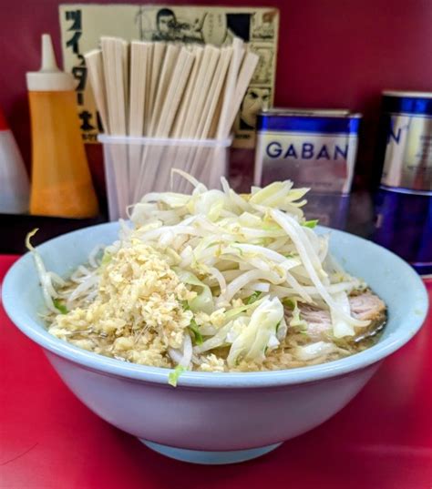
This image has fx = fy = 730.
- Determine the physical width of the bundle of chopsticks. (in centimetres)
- ~15.8 centimetres.
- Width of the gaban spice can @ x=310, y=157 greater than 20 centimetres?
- No.
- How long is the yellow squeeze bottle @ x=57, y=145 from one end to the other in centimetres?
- ~18.1 centimetres.
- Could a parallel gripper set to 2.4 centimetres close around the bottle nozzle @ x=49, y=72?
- No.
